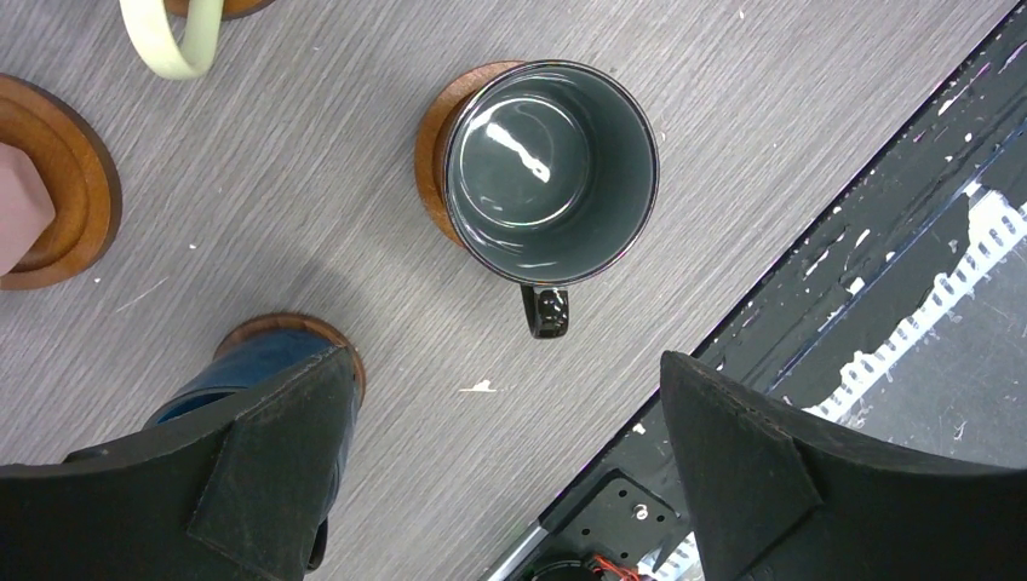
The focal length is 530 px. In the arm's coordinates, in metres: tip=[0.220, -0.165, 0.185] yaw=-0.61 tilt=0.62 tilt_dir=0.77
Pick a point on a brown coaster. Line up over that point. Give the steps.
Brown coaster: pixel (44, 127)
Where the gripper would land: (470, 248)
Gap right in the picture ≈ -0.211 m
Gap up in the picture ≈ 0.067 m
Picture right, in the arm's axes = (cos(yaw), sin(yaw)) = (cos(-0.61), sin(-0.61)) = (0.820, -0.573)
Picture up, in the arm's axes = (-sin(yaw), cos(yaw)) = (0.573, 0.820)
Move = gap right × picture right + gap up × picture up = -0.211 × (0.820, -0.573) + 0.067 × (0.573, 0.820) = (-0.135, 0.176) m
New position = tip + move = (0.220, -0.165) + (-0.135, 0.176) = (0.085, 0.011) m
Length of the move = √((-0.135)² + 0.176²) = 0.222 m
Already lined up (within 0.02 m)? 0.222 ≥ 0.02, so no
